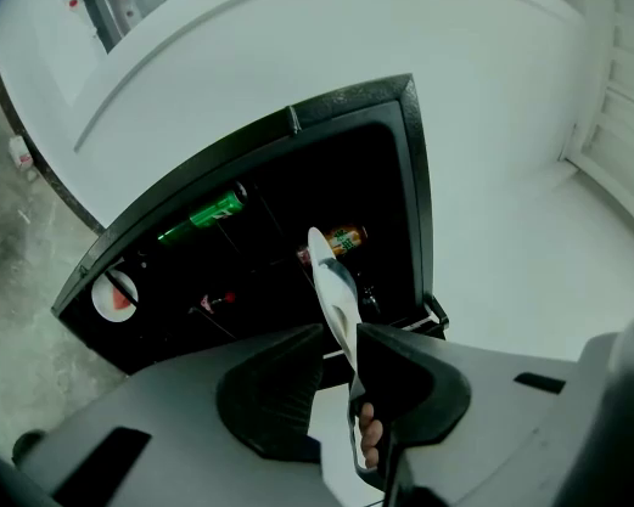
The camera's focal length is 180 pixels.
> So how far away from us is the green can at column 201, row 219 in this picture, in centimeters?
32.8
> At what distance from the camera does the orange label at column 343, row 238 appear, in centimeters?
36.3
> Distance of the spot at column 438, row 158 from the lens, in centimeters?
51.5
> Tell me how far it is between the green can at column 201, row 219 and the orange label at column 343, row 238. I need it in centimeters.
28.5
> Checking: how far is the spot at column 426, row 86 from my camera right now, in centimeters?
34.9
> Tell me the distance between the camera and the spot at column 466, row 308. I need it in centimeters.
53.9
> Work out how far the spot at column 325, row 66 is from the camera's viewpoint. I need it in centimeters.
29.6
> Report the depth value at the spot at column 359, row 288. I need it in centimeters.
33.5
